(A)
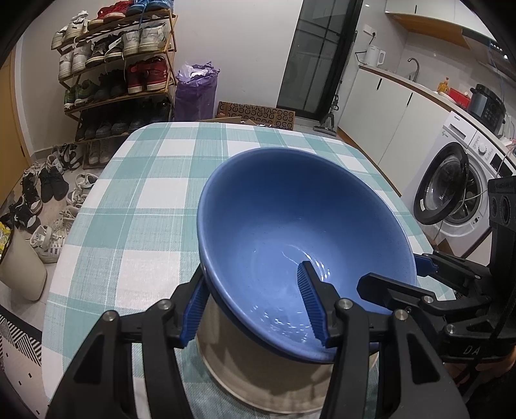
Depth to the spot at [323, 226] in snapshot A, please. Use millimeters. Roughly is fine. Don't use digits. One hundred ninety-five millimetres.
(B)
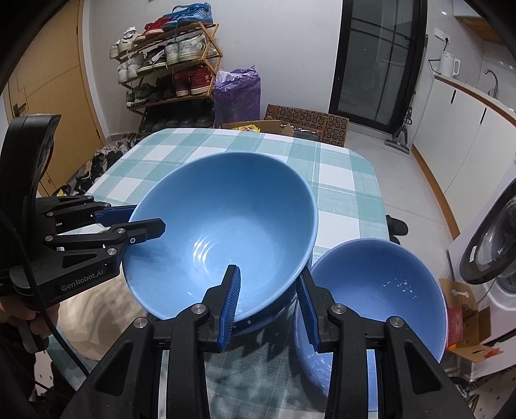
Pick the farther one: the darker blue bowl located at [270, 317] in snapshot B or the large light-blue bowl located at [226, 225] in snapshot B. The large light-blue bowl.
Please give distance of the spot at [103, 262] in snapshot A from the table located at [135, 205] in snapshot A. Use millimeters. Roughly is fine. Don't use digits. One hundred two millimetres.
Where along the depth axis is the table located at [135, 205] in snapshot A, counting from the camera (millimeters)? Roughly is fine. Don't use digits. Two hundred fifty-eight millimetres.
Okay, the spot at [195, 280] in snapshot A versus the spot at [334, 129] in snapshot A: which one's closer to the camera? The spot at [195, 280] in snapshot A.
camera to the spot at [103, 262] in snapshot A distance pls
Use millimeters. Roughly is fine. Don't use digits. One hundred eighty-six millimetres.
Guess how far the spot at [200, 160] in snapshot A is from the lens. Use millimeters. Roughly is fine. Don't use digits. Three hundred sixty-three millimetres.
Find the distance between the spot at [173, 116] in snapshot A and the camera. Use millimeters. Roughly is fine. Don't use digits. Eight hundred forty millimetres.
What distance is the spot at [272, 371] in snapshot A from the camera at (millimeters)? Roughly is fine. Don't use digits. One hundred thirty-six millimetres.
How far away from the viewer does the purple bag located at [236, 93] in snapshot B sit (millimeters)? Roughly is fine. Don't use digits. Seven hundred seventy-one millimetres.
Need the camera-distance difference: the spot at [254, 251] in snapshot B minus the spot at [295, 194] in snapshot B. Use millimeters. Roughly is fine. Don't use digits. Thirty-five millimetres.
